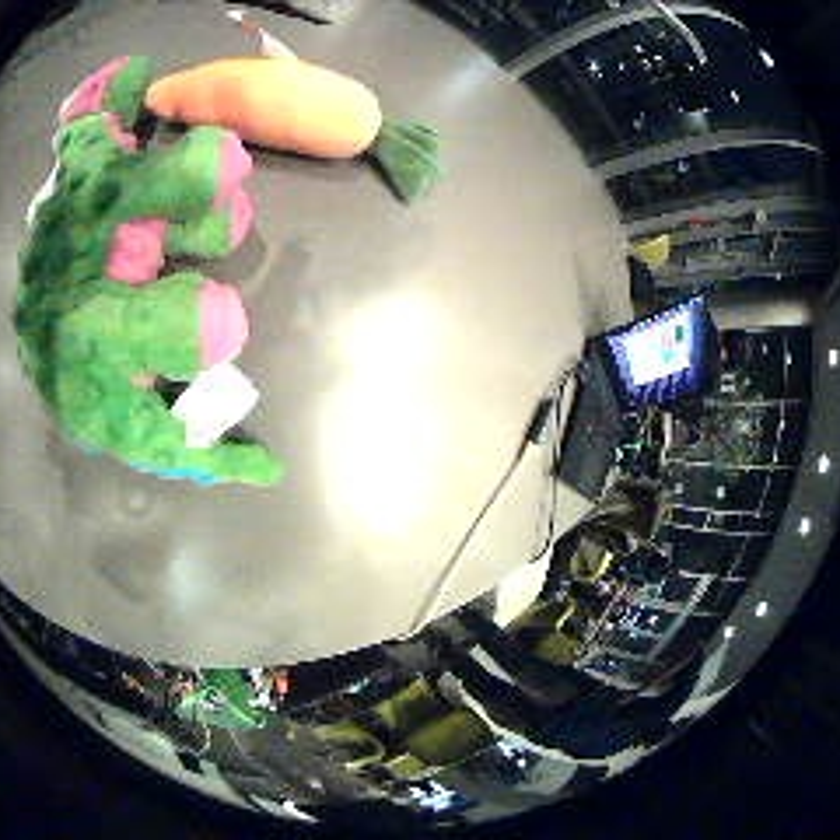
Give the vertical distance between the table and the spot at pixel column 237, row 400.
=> roughly 35 mm
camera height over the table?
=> roughly 169 mm
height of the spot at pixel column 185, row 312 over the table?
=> roughly 70 mm
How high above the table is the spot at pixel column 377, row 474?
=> roughly 0 mm
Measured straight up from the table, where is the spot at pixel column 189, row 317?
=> roughly 70 mm
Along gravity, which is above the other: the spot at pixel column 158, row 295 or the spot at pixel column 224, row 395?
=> the spot at pixel column 158, row 295
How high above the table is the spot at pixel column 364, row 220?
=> roughly 0 mm
